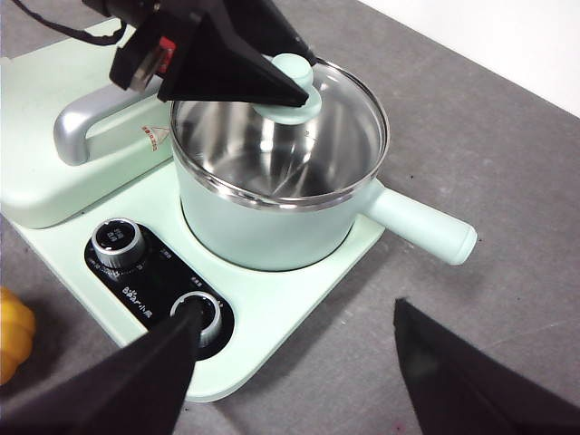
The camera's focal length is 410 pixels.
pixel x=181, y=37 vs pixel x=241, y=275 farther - pixel x=241, y=275
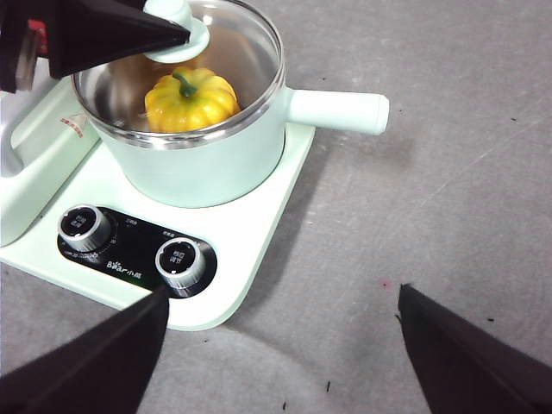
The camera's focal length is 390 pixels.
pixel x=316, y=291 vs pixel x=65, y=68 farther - pixel x=316, y=291
